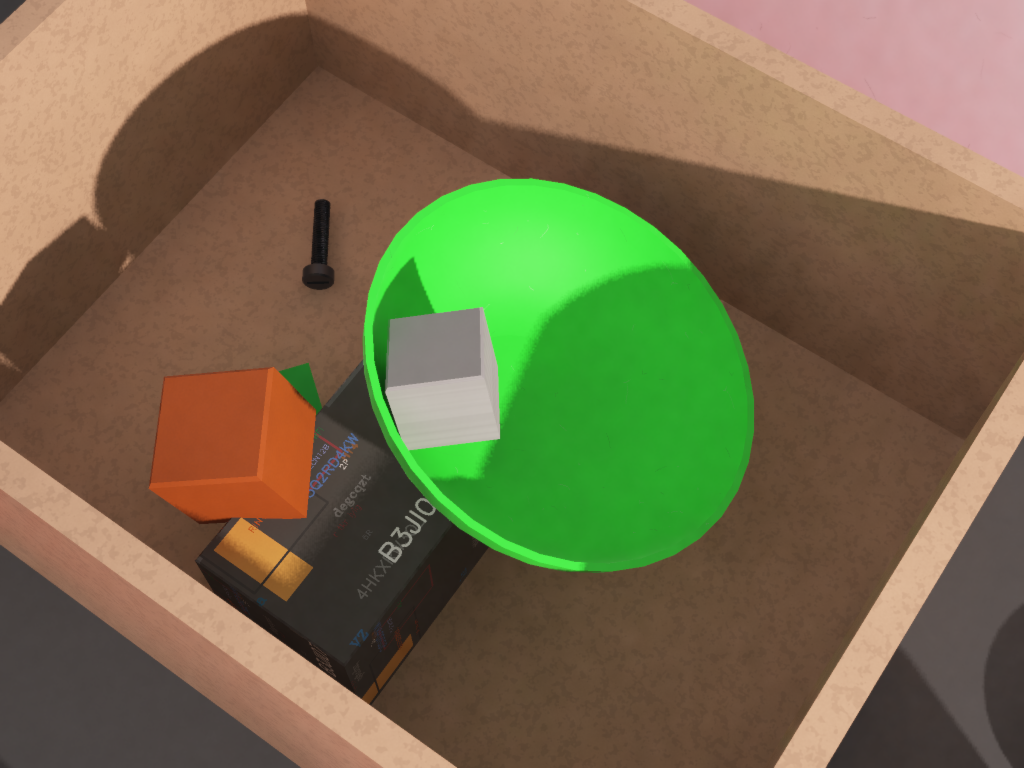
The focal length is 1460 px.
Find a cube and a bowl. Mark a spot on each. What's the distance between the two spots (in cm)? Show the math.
Cube: pixel (233, 446), depth ~ 53.6 cm
Bowl: pixel (575, 376), depth ~ 59.1 cm
Difference in the image plane ~ 13.1 cm
Depth difference = 59.1 - 53.6 = 5.5 cm
Straight-line distance = sqrt(difference in the image plane**2 + depth difference**2) = sqrt(13.1**2 + 5.5**2) = 14.2 cm
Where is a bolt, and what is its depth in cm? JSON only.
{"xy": [319, 256], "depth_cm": 69.6}
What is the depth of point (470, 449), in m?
0.56
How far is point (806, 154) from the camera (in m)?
0.57
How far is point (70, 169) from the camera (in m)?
0.63
